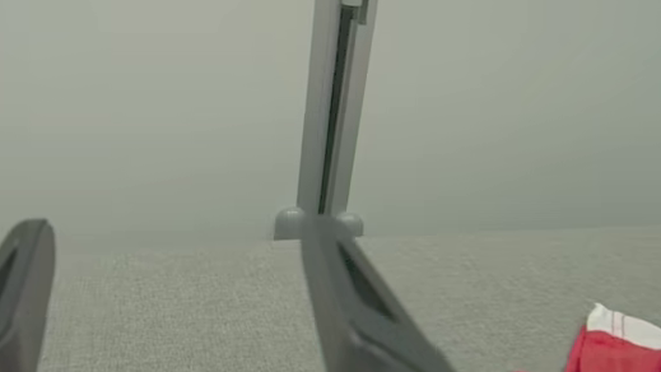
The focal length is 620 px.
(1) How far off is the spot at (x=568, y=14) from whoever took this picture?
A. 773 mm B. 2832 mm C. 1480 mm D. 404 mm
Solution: A
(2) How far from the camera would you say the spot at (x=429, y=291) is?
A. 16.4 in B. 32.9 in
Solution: A
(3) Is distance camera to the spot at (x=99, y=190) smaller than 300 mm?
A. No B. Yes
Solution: A
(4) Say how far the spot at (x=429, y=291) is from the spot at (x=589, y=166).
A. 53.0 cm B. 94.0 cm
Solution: A
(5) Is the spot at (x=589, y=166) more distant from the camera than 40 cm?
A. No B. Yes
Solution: B
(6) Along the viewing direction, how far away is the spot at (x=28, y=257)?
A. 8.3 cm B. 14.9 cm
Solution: A
